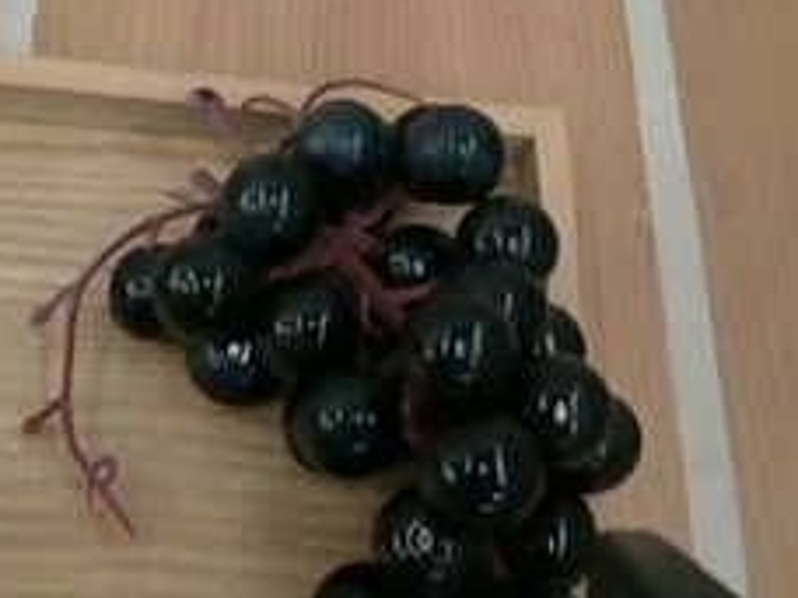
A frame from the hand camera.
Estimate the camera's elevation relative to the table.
27.8 centimetres
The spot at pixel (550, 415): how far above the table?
6.4 centimetres
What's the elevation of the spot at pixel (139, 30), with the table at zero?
0.0 centimetres
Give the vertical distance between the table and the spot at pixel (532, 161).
2.1 centimetres
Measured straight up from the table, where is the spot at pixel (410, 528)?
5.0 centimetres
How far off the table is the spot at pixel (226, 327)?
3.7 centimetres
